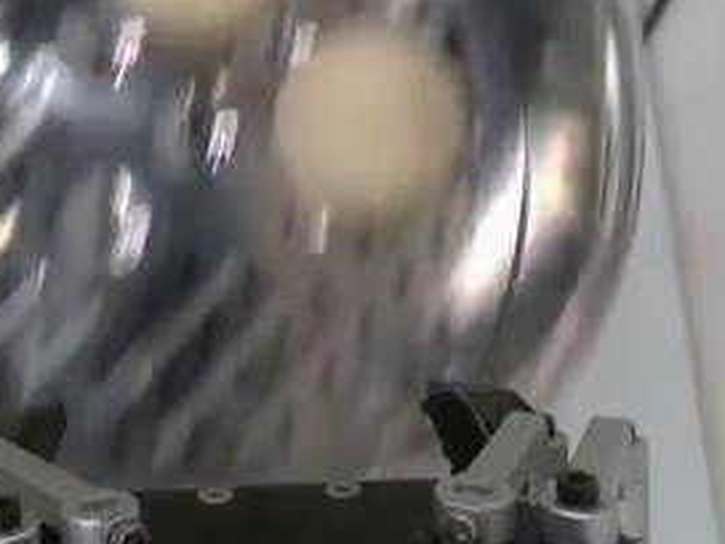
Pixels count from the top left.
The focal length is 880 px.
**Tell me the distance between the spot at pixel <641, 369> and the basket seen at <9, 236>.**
approx 39.6 cm

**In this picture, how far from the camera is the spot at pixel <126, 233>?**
33.1 cm or so.

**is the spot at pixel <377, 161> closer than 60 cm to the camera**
Yes

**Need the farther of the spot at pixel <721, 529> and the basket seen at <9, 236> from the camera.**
I'd go with the spot at pixel <721, 529>.

